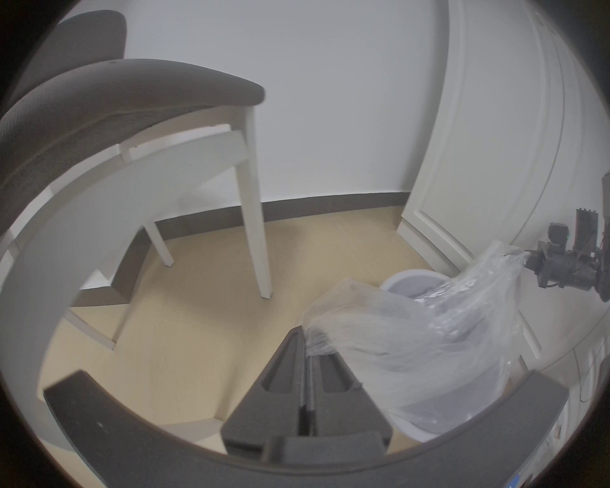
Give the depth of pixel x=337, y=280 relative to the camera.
Approximately 495 mm
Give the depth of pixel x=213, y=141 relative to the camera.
Approximately 129 mm
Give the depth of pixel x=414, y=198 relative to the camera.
Approximately 565 mm
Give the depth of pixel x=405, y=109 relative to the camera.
Approximately 510 mm
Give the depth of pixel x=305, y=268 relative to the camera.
Approximately 518 mm
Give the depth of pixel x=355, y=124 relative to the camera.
Approximately 521 mm
